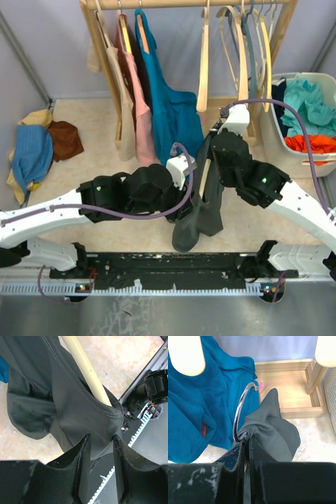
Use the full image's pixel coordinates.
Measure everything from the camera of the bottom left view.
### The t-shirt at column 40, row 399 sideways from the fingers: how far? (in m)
left 0.16 meters

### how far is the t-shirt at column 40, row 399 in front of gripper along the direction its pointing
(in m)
0.18 meters

